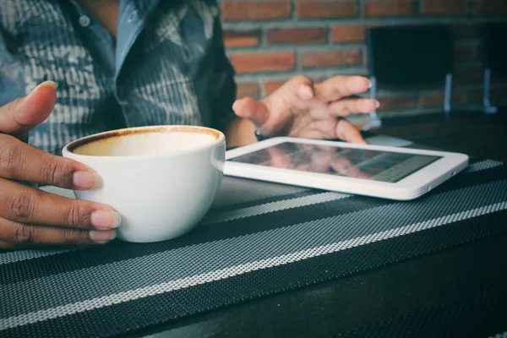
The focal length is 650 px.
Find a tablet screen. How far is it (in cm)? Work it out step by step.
Pixel: (340, 160)
Endpoints: (231, 159), (438, 159)
Span in pixels = 438 - 231 = 207 px
True span ~ 16.0 cm
Depth = focal length * true span / span in pixels = 650 * 16.0 / 207 = 50.2 cm
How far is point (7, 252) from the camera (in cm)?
39.5
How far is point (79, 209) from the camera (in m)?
0.375
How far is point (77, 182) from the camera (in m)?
0.369
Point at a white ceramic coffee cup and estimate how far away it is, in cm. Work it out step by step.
Pixel: (154, 177)
Endpoints: (62, 153), (220, 180)
Span in pixels = sqrt((220 - 62)**2 + (180 - 153)**2) = 160 px
True span ~ 9.3 cm
Depth = focal length * true span / span in pixels = 650 * 9.3 / 160 = 37.8 cm
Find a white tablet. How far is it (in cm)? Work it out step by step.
Pixel: (346, 166)
Endpoints: (226, 160), (464, 168)
Span in pixels = sqrt((464 - 226)**2 + (168 - 160)**2) = 238 px
True span ~ 18.0 cm
Depth = focal length * true span / span in pixels = 650 * 18.0 / 238 = 49.2 cm
